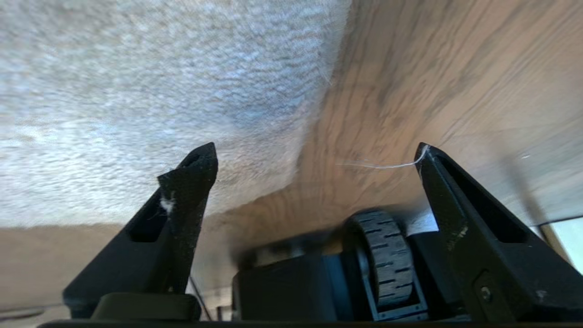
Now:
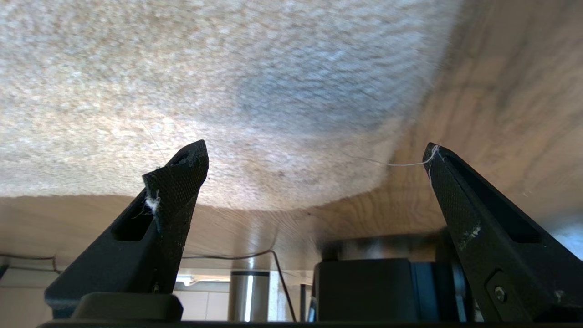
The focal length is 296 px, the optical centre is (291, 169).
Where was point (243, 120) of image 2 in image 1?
[160, 121]
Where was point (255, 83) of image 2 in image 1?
[174, 82]
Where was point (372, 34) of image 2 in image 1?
[281, 38]
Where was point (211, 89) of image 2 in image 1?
[125, 89]
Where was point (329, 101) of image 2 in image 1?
[246, 99]
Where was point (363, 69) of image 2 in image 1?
[275, 69]
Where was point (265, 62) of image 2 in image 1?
[185, 61]
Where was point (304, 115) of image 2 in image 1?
[223, 113]
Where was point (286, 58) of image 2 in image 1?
[205, 57]
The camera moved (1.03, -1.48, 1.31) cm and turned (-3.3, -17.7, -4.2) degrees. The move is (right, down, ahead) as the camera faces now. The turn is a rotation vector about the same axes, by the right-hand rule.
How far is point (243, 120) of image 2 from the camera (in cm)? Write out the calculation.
Same point in image 1: (160, 121)
Lens distortion: small
Without the rotation = (160, 121) rotated by (3.3, 17.7, 4.2) degrees = (262, 102)
Parallax in x = 262 − 243 = 19 px
Pixels from centre = 262 − 291 = -29 px
Depth = (focal length × move right − pixels from centre × move ahead) / parallax = (296 × 1.03 − (-29) × 1.31) / 19 = (304.88 − (-37.99)) / 19 = 342.87 / 19 = 18.0 cm
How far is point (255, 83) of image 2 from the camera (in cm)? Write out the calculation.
Same point in image 1: (174, 82)
Lens distortion: small
Without the rotation = (174, 82) rotated by (3.3, 17.7, 4.2) degrees = (277, 65)
Parallax in x = 277 − 255 = 22 px
Pixels from centre = 277 − 291 = -14 px
Depth = (focal length × move right − pixels from centre × move ahead) / parallax = (296 × 1.03 − (-14) × 1.31) / 22 = (304.88 − (-18.34)) / 22 = 323.22 / 22 = 14.7 cm
